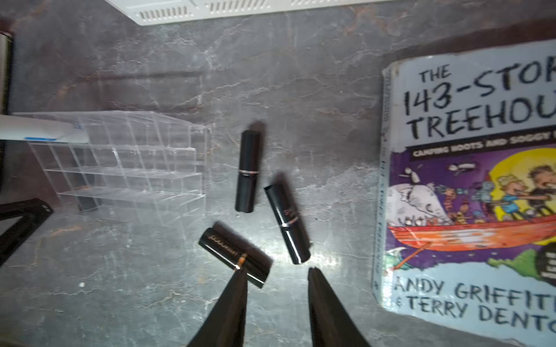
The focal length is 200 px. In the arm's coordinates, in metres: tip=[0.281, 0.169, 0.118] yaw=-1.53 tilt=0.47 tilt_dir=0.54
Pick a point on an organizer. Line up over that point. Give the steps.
Organizer: pixel (130, 176)
Going straight down, the gripper lands at: (299, 220)
Gap right in the picture ~ -0.206 m
Gap up in the picture ~ 0.034 m
Picture right, in the arm's axes = (cos(yaw), sin(yaw)) = (cos(-1.53), sin(-1.53)) = (0.041, -0.999)
Picture up, in the arm's axes = (-sin(yaw), cos(yaw)) = (0.999, 0.041)
Move = gap right * picture right + gap up * picture up = -0.206 * (0.041, -0.999) + 0.034 * (0.999, 0.041) = (0.026, 0.207) m
Goal = tip + move = (0.281, 0.169) + (0.026, 0.207) = (0.307, 0.376) m
Distance to move = sqrt(0.026**2 + 0.207**2) = 0.209 m
Lined up already (within 0.02 m)? 0.209 >= 0.02, so no
